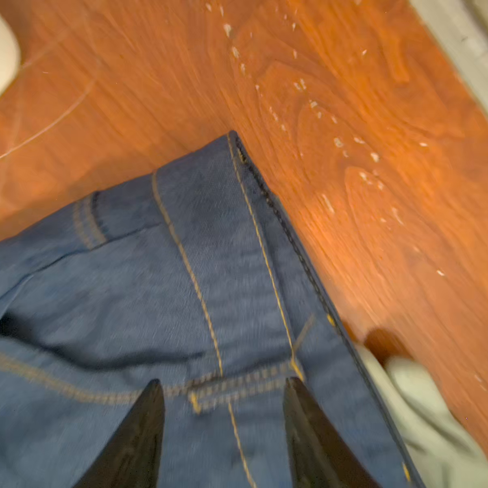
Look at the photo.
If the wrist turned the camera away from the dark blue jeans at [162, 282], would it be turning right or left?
Right.
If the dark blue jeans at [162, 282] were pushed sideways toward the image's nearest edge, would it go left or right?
Left.
